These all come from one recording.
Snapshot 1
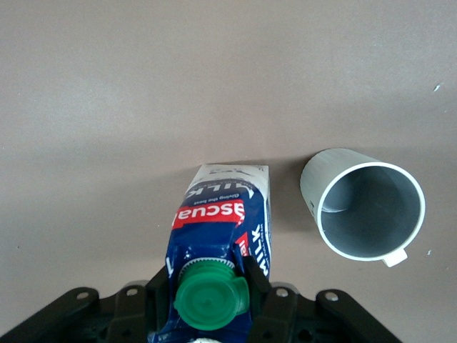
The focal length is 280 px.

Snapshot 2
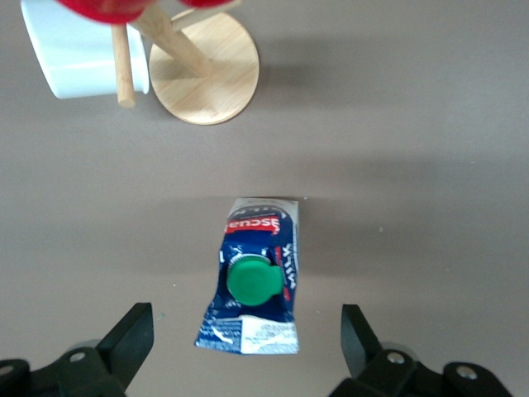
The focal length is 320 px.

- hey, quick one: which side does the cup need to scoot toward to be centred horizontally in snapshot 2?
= right
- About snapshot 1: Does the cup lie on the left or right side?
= right
